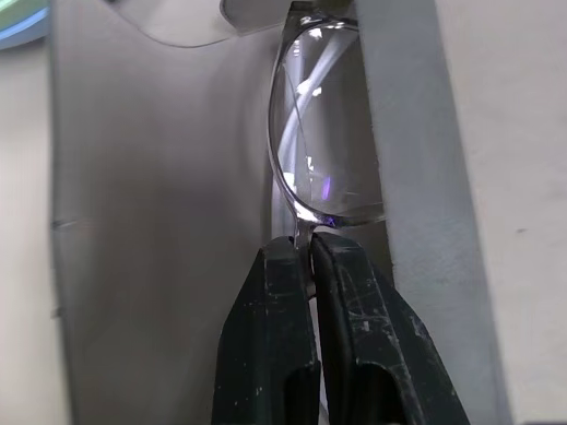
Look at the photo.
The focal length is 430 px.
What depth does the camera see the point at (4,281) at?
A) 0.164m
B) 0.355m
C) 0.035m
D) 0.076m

A) 0.164m

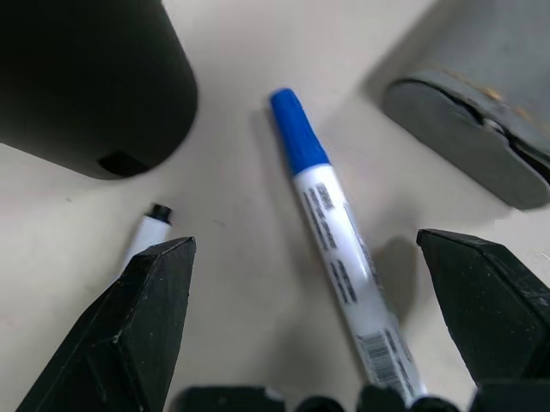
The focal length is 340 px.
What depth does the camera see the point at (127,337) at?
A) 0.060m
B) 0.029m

A) 0.060m

